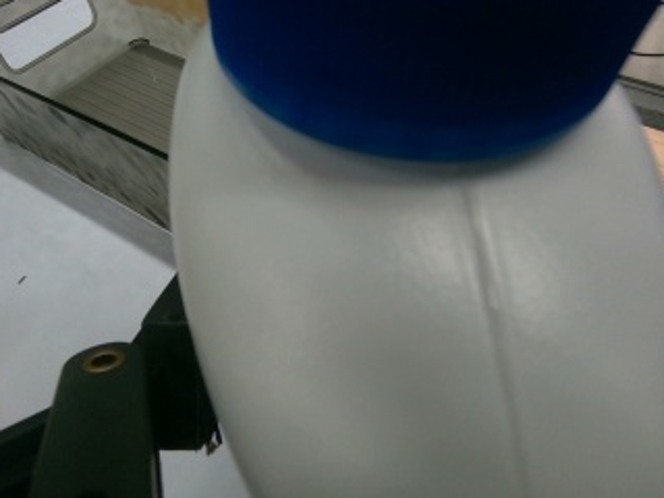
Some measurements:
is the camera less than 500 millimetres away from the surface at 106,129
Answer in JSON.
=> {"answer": true}
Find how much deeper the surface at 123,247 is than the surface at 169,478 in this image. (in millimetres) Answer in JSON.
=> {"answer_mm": 71}
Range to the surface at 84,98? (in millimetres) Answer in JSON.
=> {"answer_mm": 353}
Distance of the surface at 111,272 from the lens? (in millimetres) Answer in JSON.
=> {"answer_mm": 264}
